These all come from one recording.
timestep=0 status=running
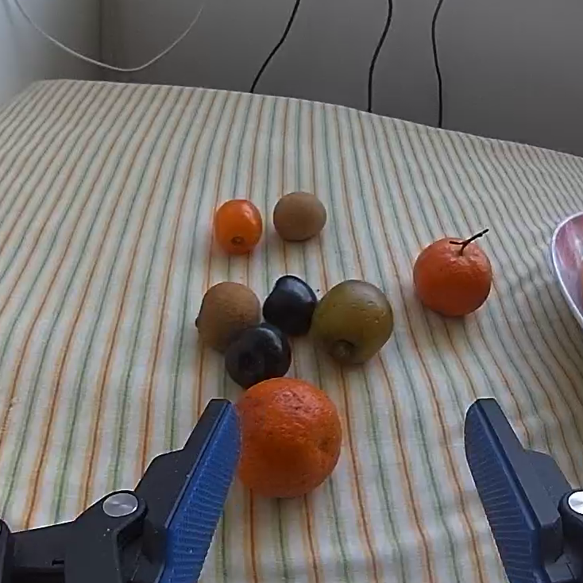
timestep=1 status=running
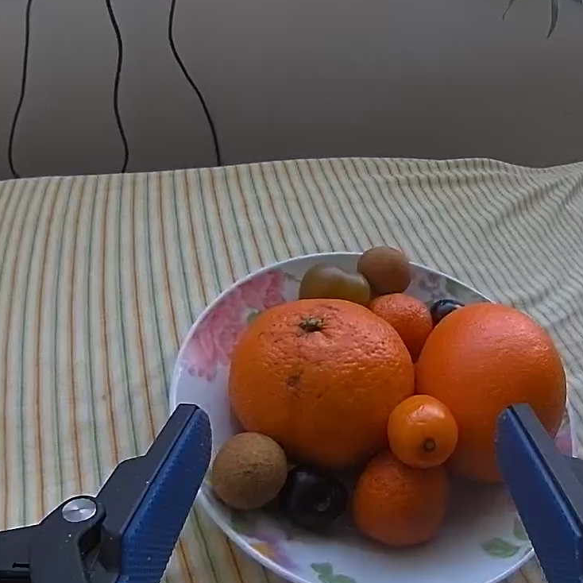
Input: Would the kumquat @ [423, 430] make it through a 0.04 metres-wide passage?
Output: yes
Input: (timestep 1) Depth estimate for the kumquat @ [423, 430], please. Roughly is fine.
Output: approximately 0.15 metres
